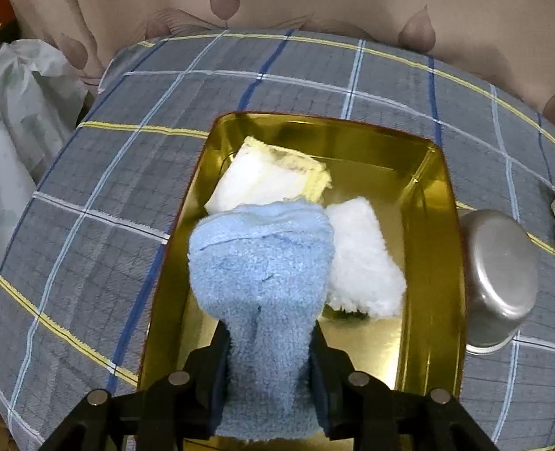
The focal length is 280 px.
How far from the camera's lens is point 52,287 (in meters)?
0.182

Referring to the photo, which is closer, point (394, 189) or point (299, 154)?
point (299, 154)

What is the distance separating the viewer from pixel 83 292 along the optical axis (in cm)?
18.1

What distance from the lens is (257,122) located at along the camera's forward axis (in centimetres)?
20.0

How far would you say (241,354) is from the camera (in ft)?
0.319

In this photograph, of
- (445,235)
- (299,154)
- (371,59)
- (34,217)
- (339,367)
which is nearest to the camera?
(339,367)

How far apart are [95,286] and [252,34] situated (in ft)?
1.277

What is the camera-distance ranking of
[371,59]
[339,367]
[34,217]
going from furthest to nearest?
[371,59], [34,217], [339,367]

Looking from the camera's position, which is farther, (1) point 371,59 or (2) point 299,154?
(1) point 371,59

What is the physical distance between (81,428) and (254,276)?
8.7 cm

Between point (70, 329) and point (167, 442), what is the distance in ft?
0.628

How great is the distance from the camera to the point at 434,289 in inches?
6.35

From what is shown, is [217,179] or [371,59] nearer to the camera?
[217,179]

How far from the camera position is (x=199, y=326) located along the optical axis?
0.169 meters

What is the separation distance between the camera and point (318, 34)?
13.08 inches

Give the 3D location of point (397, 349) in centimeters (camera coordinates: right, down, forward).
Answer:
(8.4, 8.3, 16.2)

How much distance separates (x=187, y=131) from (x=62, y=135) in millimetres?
591

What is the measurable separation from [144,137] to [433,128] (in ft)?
1.009

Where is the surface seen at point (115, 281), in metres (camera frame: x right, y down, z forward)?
(-0.128, 0.042, 0.186)

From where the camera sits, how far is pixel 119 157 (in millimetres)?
245

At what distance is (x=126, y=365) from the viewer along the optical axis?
15.7 centimetres

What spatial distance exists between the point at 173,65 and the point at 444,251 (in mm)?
383

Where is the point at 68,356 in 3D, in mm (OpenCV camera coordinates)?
(-170, 102, 156)
